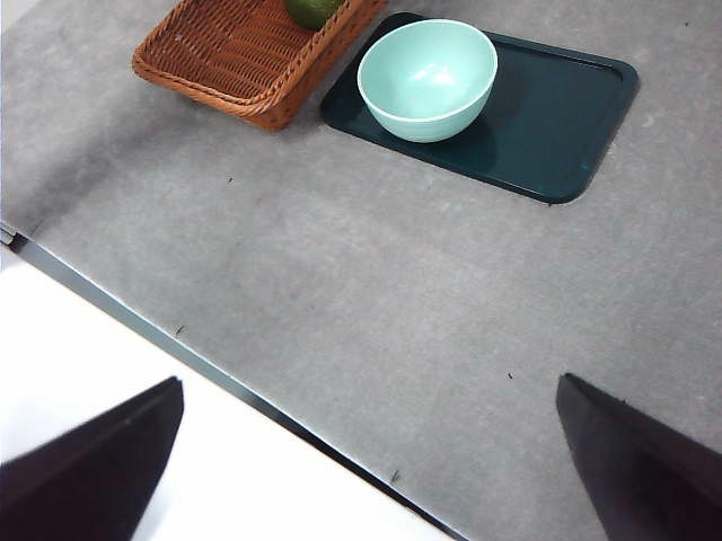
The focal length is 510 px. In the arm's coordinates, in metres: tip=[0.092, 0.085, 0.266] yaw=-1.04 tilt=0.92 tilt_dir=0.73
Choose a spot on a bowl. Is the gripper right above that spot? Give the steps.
Bowl: at (428, 79)
Going straight down, the gripper lands at: (463, 502)
Error right in the image ≈ 0.000 m
Error up in the image ≈ 0.371 m
Image right, in the arm's axes = (cos(yaw), sin(yaw)) = (cos(-1.04), sin(-1.04)) = (0.506, -0.862)
Image up, in the arm's axes = (-sin(yaw), cos(yaw)) = (0.862, 0.506)
Move = error right × image right + error up × image up = 0.000 × (0.506, -0.862) + 0.371 × (0.862, 0.506) = (0.320, 0.188) m
New position = tip + move = (0.092, 0.085) + (0.320, 0.188) = (0.412, 0.273) m
Distance to move = √(0.320² + 0.188²) = 0.371 m
Lined up (within 0.02 m)? 0.371 ≥ 0.02, so no
